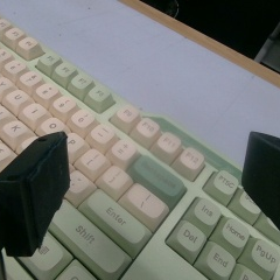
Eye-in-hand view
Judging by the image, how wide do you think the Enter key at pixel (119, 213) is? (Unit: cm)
1.6 cm
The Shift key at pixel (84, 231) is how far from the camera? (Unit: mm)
131 mm
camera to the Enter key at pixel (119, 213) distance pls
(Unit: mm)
141 mm
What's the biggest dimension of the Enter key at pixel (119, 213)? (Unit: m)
0.039 m
